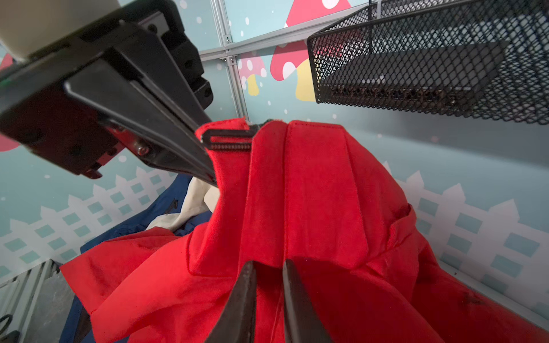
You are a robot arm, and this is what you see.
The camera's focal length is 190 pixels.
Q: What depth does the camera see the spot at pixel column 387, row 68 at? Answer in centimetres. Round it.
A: I'd say 20 cm.
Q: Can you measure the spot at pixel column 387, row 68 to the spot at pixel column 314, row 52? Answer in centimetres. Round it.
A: approx 9 cm
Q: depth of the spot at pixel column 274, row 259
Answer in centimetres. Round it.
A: Around 10 cm.
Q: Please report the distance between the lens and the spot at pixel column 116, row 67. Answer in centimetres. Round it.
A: I'd estimate 10 cm.
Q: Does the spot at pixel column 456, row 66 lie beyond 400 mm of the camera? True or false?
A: False
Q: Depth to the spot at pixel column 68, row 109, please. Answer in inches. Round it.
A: Depth: 4 in.
